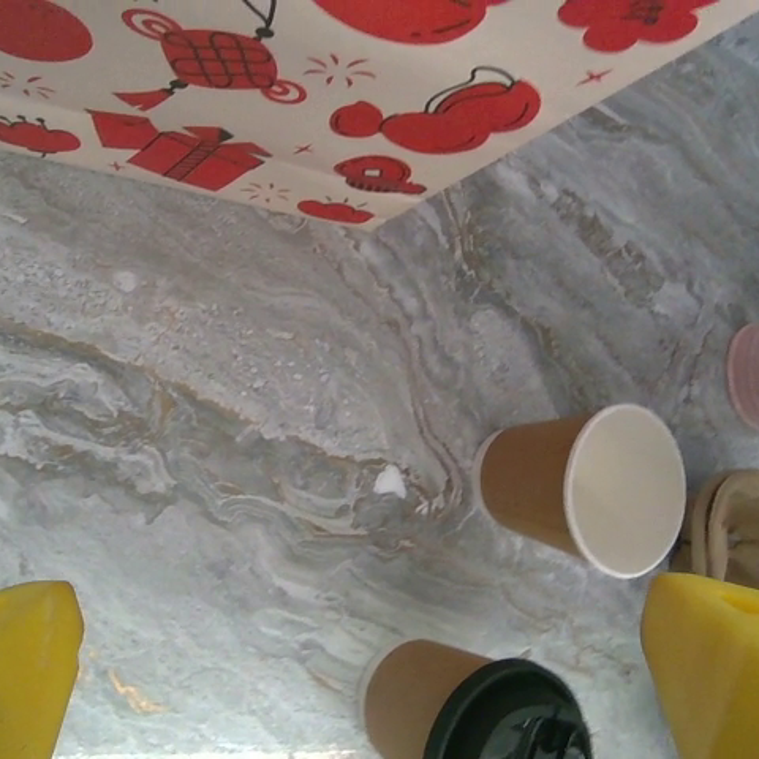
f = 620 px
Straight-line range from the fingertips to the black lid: 21 centimetres.
